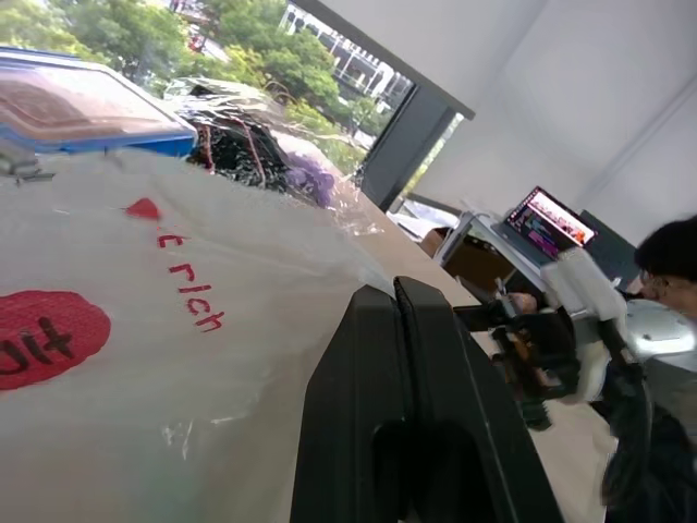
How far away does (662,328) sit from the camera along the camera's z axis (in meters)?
0.242

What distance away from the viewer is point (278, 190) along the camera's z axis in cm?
53.4

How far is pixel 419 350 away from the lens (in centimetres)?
7.0

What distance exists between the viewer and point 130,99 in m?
0.400

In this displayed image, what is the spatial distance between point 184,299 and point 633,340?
250 millimetres

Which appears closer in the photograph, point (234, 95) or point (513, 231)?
point (234, 95)

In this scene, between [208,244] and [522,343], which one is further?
[522,343]

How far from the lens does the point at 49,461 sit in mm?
118

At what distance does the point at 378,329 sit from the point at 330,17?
812 millimetres

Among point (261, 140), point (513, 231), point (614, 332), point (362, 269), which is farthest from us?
point (513, 231)

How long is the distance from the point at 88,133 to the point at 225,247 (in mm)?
277

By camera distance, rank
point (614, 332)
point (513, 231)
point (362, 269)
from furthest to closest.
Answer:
point (513, 231), point (614, 332), point (362, 269)

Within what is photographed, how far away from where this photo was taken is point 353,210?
68.1 centimetres

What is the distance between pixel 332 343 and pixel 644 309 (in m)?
0.249

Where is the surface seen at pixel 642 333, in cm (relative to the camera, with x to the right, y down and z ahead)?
(16.9, 4.0, 24.6)

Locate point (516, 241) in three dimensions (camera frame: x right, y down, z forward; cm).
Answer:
(46.6, -6.4, 118.9)

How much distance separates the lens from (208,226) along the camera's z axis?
11.8 cm

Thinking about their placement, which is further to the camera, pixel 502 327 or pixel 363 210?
pixel 363 210

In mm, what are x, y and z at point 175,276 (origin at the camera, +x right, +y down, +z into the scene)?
(-44, 3, 109)

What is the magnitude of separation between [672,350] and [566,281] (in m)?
0.067

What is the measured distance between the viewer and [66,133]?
0.304m

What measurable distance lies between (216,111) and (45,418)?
44.3 centimetres

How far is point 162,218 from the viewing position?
118 mm
